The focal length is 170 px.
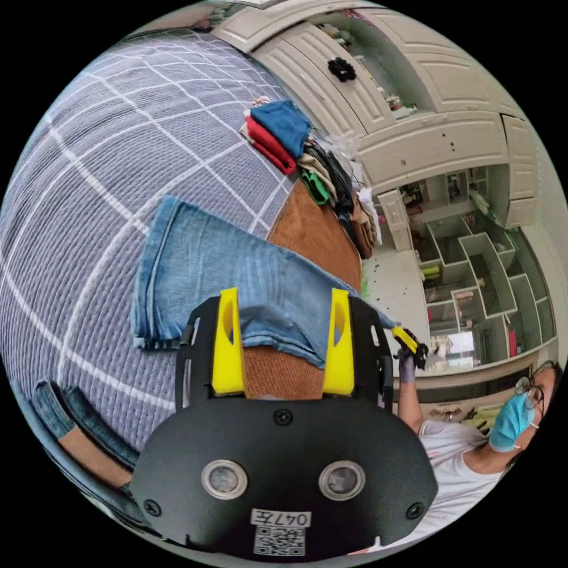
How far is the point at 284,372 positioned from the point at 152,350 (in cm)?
30.3

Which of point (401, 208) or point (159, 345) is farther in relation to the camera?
point (401, 208)

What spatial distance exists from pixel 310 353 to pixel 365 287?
2.02 meters

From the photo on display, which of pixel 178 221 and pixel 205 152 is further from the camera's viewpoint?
pixel 205 152

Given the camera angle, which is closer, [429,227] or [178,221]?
[178,221]

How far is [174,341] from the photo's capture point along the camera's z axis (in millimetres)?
204

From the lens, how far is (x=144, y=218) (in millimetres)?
199

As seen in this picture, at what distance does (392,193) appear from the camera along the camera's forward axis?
4.235 feet

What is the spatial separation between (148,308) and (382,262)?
2560mm

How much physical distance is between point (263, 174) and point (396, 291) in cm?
204.7

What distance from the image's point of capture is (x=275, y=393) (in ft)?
1.15

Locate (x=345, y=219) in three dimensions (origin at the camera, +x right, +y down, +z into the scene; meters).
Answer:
(0.348, -0.400, 0.879)

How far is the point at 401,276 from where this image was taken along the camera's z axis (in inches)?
73.36

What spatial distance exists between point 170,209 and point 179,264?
0.10 meters

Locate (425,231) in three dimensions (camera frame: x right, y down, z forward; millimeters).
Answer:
(2219, -909, 1985)

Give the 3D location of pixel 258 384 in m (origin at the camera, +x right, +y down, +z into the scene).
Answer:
(-0.057, 0.204, 0.320)

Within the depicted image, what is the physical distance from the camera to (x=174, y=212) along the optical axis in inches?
8.80

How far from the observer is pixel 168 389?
18.5cm

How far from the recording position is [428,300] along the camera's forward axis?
1.61 metres

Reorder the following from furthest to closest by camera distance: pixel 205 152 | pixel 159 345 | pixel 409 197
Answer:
pixel 409 197 → pixel 205 152 → pixel 159 345

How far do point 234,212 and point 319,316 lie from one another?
0.39 m

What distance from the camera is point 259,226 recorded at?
41.5 centimetres

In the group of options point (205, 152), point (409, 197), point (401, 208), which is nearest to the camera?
point (205, 152)
